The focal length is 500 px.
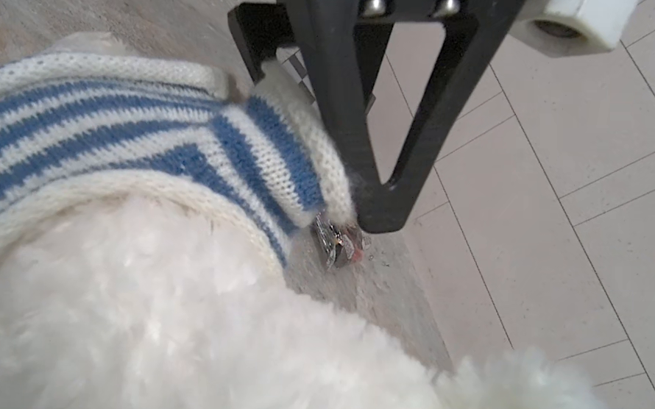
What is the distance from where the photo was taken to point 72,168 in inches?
4.05

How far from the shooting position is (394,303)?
2.055 feet

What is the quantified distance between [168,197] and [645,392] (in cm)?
66.7

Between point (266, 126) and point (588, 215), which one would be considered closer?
point (266, 126)

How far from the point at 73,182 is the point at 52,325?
0.028 meters

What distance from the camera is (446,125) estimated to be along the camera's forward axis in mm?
163

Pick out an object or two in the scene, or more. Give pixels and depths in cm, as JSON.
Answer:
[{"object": "striped shirt", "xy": [70, 132], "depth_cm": 10.8}]

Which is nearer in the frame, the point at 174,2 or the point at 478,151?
the point at 174,2

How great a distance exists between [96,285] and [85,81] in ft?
0.174

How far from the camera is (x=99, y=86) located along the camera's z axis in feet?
0.398

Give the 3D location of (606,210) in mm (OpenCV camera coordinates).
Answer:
(327, 11, 661)

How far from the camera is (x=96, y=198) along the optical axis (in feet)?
0.333

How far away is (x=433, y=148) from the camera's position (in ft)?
0.542

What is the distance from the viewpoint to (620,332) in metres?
0.635

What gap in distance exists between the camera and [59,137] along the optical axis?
107 millimetres

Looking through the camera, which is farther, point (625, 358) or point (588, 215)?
point (588, 215)

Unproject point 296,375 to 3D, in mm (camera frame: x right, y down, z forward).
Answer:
(-7, 32, 95)

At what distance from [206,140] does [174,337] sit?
0.173 ft
